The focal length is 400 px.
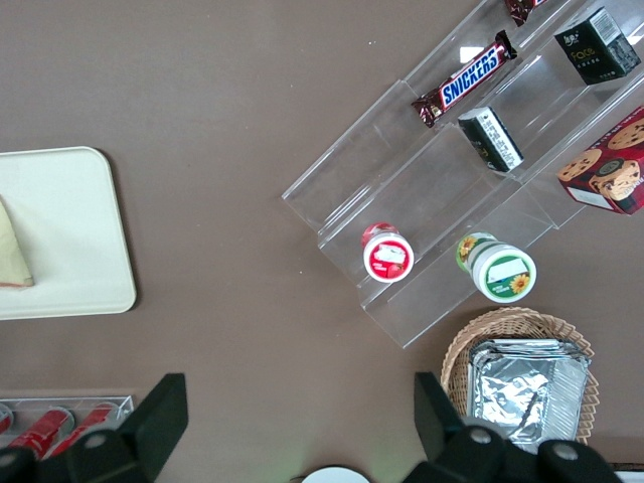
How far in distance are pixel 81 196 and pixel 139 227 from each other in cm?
9.4

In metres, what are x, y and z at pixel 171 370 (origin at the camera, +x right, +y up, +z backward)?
(-0.261, -0.221, -0.669)

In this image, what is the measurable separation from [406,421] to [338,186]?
0.412 meters

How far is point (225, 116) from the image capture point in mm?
567

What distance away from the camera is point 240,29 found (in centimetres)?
53.8

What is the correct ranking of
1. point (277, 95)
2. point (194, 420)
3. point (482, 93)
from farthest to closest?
point (194, 420) > point (277, 95) > point (482, 93)

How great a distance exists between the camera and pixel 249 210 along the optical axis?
0.600 metres

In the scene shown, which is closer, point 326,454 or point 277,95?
point 277,95

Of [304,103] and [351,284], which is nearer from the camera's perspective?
[304,103]

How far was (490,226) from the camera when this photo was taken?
502 millimetres

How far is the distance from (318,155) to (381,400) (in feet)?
1.368

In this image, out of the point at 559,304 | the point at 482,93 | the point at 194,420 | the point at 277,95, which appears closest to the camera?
the point at 482,93

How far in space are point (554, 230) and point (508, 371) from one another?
0.215 metres

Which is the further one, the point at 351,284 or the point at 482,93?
the point at 351,284

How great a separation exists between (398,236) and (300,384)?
390 mm

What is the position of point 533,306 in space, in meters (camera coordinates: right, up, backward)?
(0.318, -0.105, -0.621)

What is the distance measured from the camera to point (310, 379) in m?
0.665

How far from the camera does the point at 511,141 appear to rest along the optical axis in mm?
423

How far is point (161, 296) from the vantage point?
638 mm

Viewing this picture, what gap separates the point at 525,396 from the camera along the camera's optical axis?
59.1cm

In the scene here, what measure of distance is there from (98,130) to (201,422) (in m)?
0.500

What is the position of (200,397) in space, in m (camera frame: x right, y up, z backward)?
(-0.216, -0.271, -0.681)

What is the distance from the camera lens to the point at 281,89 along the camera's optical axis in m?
0.555
